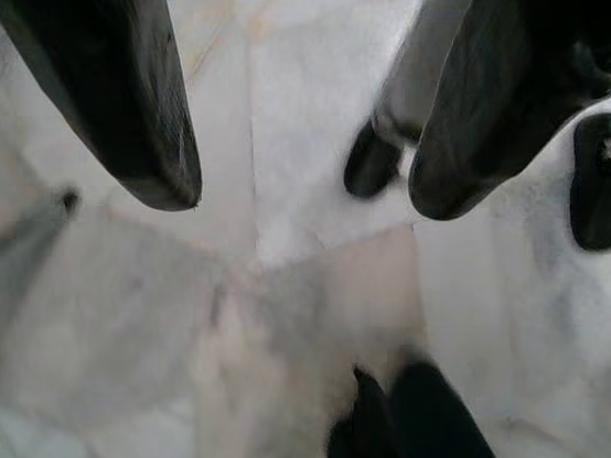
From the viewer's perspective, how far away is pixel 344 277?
60.5 centimetres

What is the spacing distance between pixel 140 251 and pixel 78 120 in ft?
1.90

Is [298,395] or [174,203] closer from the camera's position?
[174,203]

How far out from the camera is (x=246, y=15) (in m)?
0.61

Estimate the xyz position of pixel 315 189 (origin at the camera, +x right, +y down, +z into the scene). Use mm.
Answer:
(13, -52, 604)

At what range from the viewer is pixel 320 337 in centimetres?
60.8

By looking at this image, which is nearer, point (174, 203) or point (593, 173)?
point (174, 203)

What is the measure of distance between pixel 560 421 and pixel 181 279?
560 mm

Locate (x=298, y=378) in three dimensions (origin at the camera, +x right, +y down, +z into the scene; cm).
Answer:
(-1.1, 21.2, 61.3)

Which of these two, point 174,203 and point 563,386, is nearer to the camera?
point 174,203

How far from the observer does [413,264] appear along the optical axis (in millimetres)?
603

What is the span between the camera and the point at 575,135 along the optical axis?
0.61 m

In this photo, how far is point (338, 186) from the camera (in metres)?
0.60

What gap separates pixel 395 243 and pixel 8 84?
1.914ft

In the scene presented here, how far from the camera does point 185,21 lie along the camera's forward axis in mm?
607

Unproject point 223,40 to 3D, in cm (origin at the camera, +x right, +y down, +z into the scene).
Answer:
(-11.2, -25.6, 60.5)

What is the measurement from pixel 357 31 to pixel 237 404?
55.1cm

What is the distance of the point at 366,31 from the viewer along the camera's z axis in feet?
2.01

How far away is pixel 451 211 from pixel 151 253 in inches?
22.55

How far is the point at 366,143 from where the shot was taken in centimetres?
56.2

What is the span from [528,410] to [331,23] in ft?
1.96
